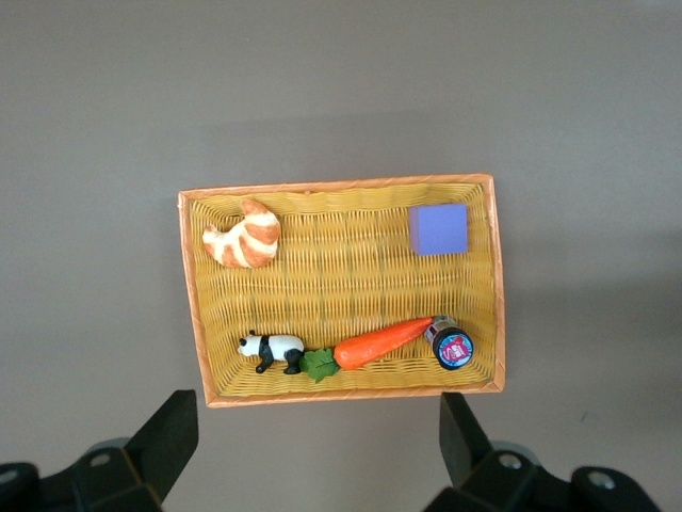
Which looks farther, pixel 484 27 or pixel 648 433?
pixel 648 433

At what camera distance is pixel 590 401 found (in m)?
0.611

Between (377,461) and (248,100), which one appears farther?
(377,461)

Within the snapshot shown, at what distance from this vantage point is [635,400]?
61.1 cm

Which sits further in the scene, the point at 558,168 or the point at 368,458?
the point at 368,458

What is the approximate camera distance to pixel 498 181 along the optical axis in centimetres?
57.7

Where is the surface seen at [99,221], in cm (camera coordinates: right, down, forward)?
(-34.5, -5.5, 57.9)

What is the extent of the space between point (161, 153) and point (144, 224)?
10.3cm

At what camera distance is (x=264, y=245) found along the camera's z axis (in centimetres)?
53.4

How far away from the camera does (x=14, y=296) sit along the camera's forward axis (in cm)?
58.8

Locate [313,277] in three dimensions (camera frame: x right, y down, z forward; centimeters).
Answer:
(-4.3, 2.4, 58.5)

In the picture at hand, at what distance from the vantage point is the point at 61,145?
56.7cm

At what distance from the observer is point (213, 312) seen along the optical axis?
1.830 feet

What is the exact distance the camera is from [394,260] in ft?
1.910

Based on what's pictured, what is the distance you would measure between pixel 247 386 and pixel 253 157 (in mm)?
314

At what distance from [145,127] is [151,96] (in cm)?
4.3

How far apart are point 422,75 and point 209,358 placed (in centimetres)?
47.8

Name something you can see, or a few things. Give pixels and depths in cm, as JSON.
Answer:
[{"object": "small dark jar", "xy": [451, 344], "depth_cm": 50.8}, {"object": "purple cube", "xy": [438, 228], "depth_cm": 51.7}, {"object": "croissant", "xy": [245, 235], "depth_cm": 53.1}, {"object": "light orange-yellow basket", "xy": [486, 192], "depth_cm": 51.9}, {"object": "toy carrot", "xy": [377, 341], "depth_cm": 56.7}]
